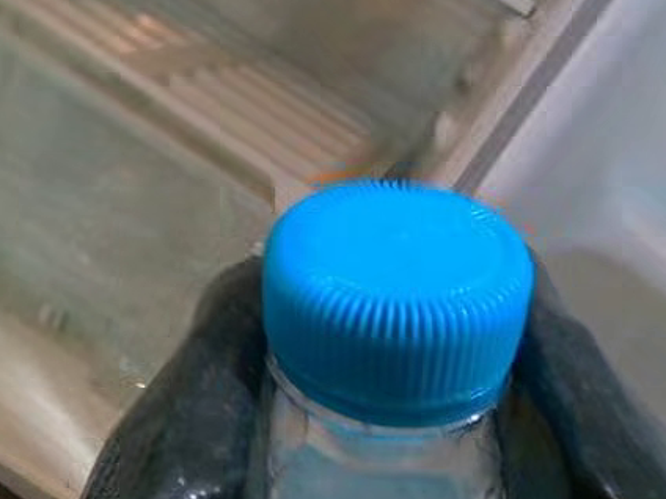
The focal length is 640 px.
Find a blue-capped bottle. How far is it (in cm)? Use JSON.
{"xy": [399, 284], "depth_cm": 6.4}
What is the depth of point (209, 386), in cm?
6.4
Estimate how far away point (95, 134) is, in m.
0.403
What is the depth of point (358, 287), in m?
0.063
